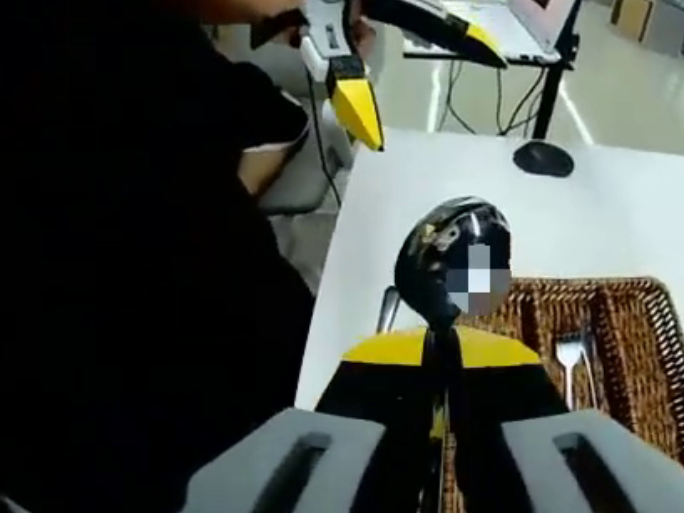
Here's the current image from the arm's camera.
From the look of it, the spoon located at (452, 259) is 4.7 inches from the camera.
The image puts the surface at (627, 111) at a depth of 73.8 inches.
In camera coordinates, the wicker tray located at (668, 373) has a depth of 9.6 inches.
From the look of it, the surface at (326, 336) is 14.6 inches from the camera.
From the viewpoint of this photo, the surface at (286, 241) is 54.0 inches away.
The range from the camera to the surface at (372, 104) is 7.8 inches.
